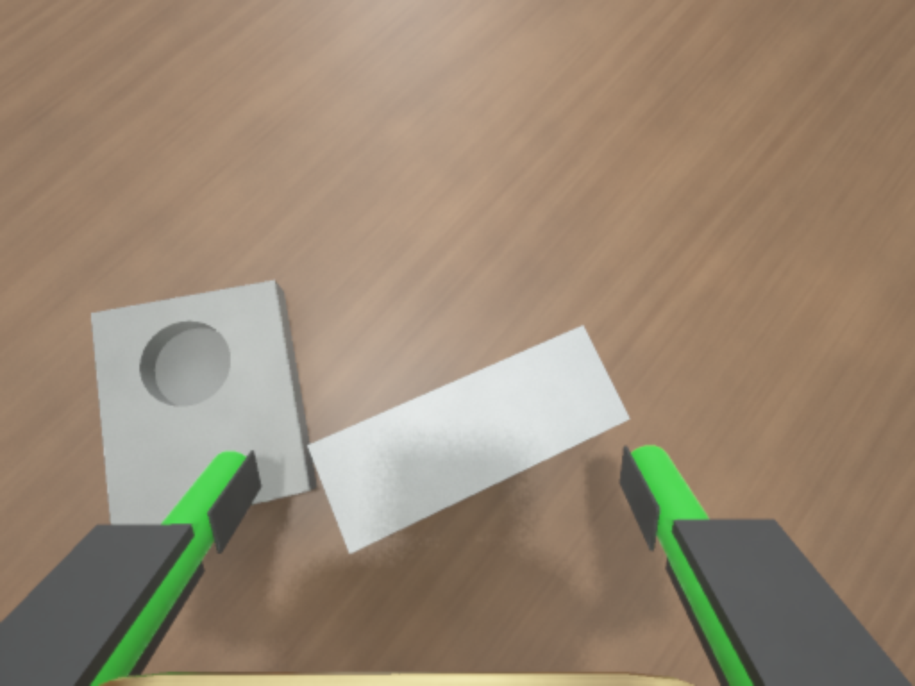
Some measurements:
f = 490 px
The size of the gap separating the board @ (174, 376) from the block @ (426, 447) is 4 millimetres.
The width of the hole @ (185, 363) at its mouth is 31 millimetres.
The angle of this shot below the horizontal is 77 deg.
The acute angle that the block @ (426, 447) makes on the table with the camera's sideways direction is 24 deg.
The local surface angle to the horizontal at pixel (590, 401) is 0 deg.
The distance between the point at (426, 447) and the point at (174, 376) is 101 millimetres.
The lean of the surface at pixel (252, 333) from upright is 90 deg.
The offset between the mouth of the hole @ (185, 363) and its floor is 11 millimetres.
